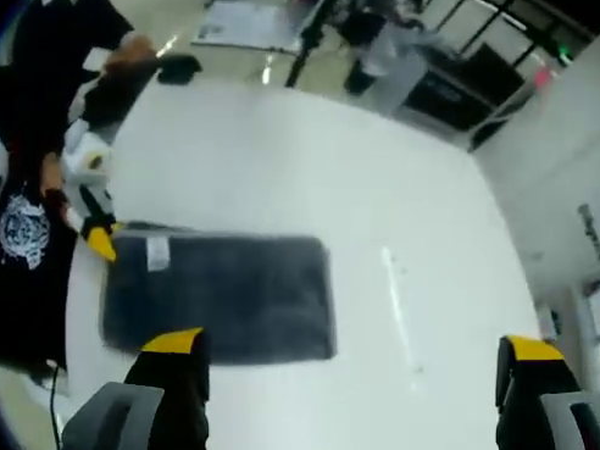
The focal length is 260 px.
### The point at (518, 45) — depth? Report lengths in inches. Format: JSON
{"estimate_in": 80.4}

### Give the depth of the white label located at (160, 253) relative to the camera. Report lengths in inches. Format: JSON
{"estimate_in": 12.8}

### Depth difference? the point at (496, 242) vs. the towel located at (221, 294). Report lengths in inches. Format: JSON
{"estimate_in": 13.1}

### What's the distance to the point at (144, 296) from the camera position? Report lengths in inches. Format: JSON
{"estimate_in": 11.6}

### Tell me how far into the scene the point at (544, 203) sits, measured from the camera. Report lengths in inches. Format: JSON
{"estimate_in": 65.6}

### Report the depth difference of the point at (557, 212) with respect to the point at (462, 271). Report lengths in inches. Format: JSON
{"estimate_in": 39.1}

### Could you estimate how far the point at (200, 160) is from the camera? Report lengths in inches. Format: JSON
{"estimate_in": 17.6}

